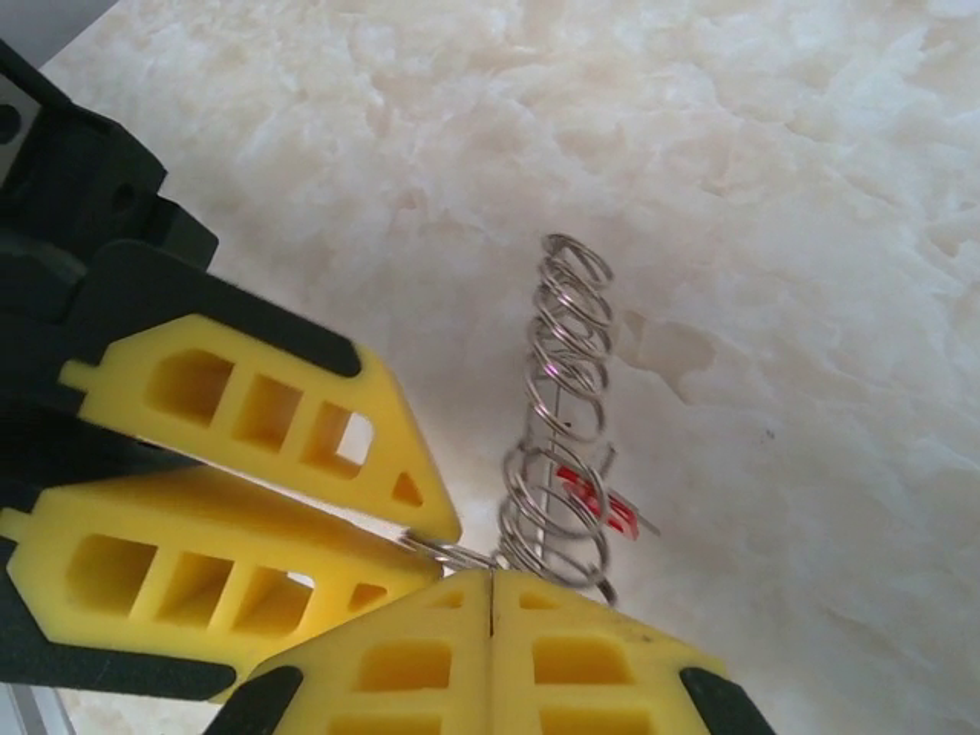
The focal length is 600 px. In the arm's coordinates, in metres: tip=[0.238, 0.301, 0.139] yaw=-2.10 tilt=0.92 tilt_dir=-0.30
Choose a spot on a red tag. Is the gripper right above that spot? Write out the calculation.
Red tag: pixel (620, 519)
Spot straight below the gripper: (600, 630)
Offset right in the picture ≈ 0.010 m
Offset up in the picture ≈ 0.037 m
Picture right, in the arm's axes = (cos(yaw), sin(yaw)) = (cos(-2.10), sin(-2.10)) = (-0.505, -0.863)
Picture up, in the arm's axes = (-sin(yaw), cos(yaw)) = (0.863, -0.505)
Move = offset right · picture right + offset up · picture up = 0.010 · (-0.505, -0.863) + 0.037 · (0.863, -0.505) = (0.027, -0.027) m
Goal = tip + move = (0.238, 0.301) + (0.027, -0.027) = (0.265, 0.274) m
Distance to move = √(0.027² + (-0.027)²) = 0.038 m
Lined up (within 0.02 m)? 0.038 ≥ 0.02, so no
